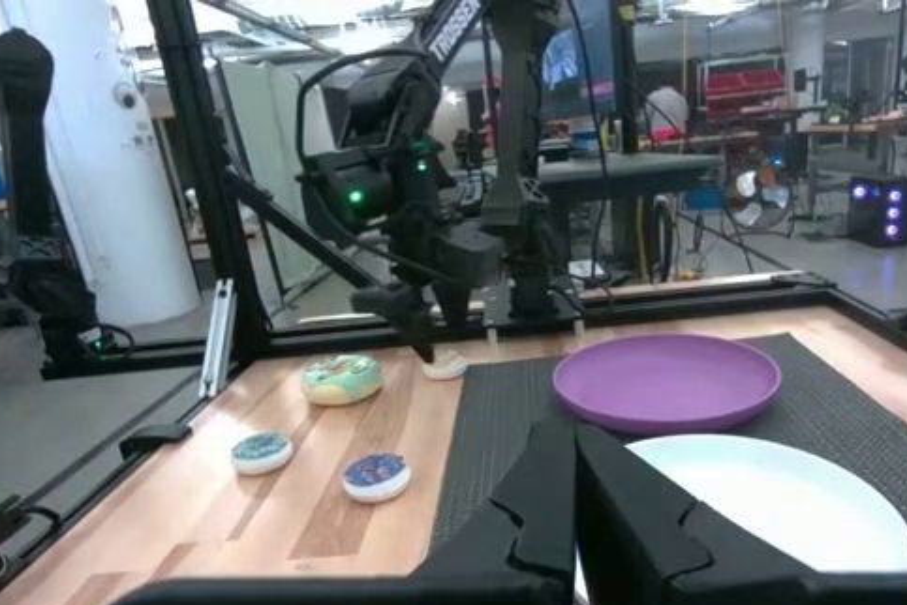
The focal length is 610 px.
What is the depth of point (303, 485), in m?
0.474
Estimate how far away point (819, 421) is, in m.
0.482
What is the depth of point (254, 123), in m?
3.548
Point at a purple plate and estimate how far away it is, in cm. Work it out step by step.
Position in the image: (671, 384)
Endpoints: (554, 385), (778, 385)
Apparent size = 778 − 554 = 224 px
Real size ≈ 19.1 cm
Depth = focal length × real size ÷ apparent size = 610 × 19.1 ÷ 224 = 52.0 cm
